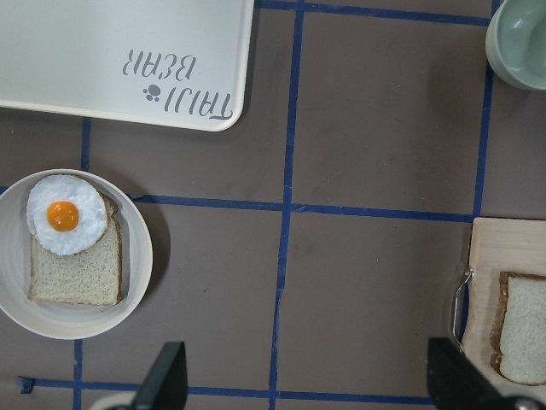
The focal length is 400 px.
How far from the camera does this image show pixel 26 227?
0.47m

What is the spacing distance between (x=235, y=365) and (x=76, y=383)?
0.662ft

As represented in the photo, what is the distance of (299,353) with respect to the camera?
49.9 centimetres

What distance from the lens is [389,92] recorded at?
0.48m

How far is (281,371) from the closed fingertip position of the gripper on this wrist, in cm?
37.3

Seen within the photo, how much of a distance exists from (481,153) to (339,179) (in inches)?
7.01

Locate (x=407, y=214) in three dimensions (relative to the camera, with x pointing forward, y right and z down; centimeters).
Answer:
(48.9, 16.3, 1.2)

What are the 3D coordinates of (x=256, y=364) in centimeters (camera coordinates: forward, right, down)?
(49.9, -2.3, 20.0)

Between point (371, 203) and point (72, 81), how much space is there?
38.4 centimetres

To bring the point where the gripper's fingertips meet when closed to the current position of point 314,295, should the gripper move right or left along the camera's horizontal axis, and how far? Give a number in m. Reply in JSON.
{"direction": "right", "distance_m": 0.037}

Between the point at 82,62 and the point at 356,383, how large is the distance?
1.686ft

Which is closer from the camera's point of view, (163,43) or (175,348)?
(175,348)

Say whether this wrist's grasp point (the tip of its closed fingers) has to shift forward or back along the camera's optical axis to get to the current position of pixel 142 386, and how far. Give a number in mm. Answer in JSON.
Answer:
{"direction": "back", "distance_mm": 45}

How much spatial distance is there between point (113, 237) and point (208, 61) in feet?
0.77

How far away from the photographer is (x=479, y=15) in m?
0.47

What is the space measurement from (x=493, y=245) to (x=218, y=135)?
1.185ft

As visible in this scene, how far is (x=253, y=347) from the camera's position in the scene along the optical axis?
497 mm

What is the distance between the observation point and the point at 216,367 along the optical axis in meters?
0.50

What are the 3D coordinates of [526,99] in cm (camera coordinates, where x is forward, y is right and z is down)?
(48.2, 30.8, -12.9)

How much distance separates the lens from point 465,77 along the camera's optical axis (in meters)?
0.48

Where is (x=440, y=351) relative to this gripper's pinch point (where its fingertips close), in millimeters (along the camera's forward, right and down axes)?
(-26, 44, -8)

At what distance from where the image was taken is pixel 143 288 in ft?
1.51

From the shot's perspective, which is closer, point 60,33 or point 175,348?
point 175,348

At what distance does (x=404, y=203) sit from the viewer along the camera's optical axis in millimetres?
488
